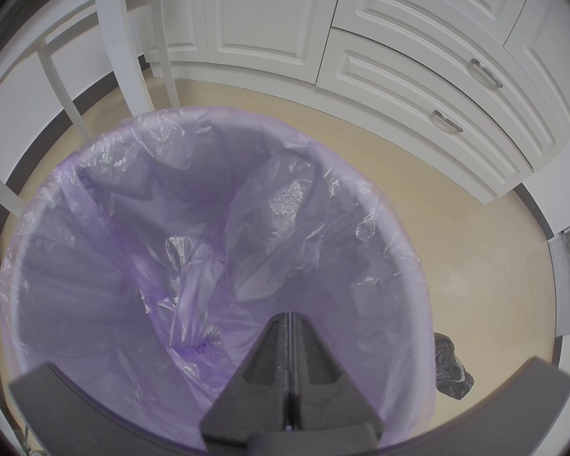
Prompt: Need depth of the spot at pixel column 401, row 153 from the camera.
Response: About 19.3 in

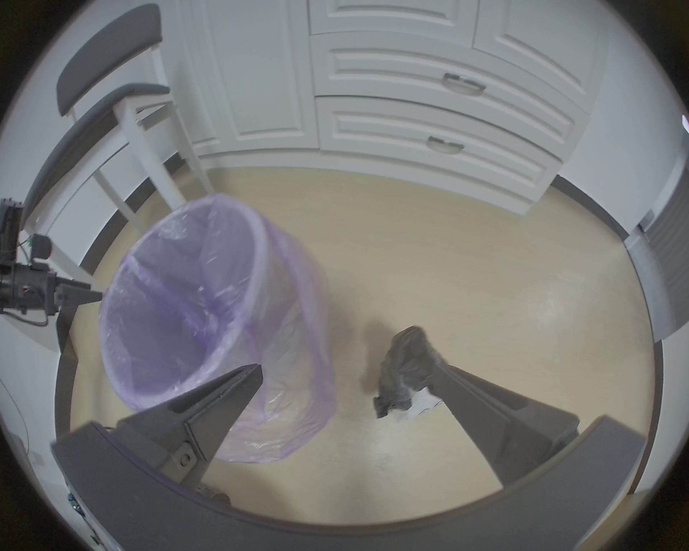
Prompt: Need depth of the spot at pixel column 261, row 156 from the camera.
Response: About 25.2 in

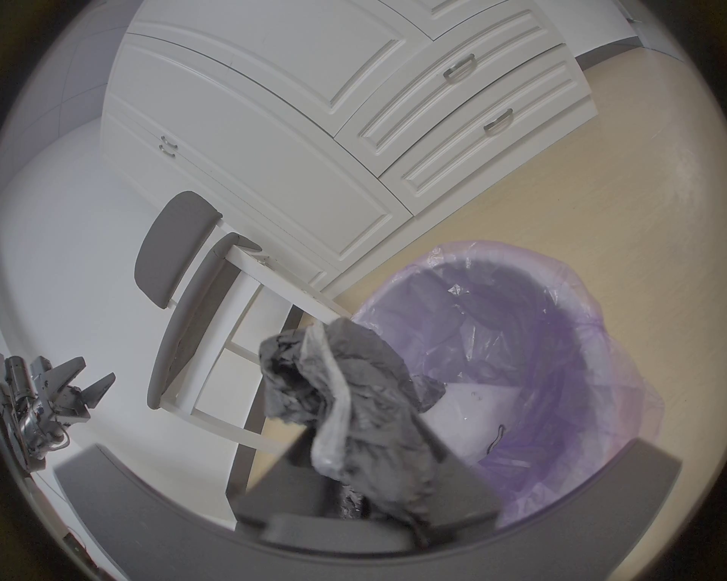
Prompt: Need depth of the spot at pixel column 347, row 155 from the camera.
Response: About 20.5 in

